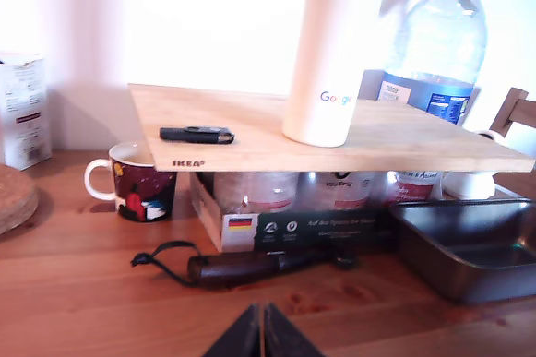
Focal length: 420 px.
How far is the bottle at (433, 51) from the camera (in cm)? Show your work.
Actual span ≈ 15.0 cm
Edges: (395, 39), (481, 66)
Span in pixels = √((481 − 395)² + (66 − 39)²) = 90 px
Depth = focal length × actual span / span in pixels = 420 × 15.0 / 90 = 70.0 cm
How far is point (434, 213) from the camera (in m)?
0.534
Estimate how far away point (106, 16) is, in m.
0.629
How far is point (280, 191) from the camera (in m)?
0.466
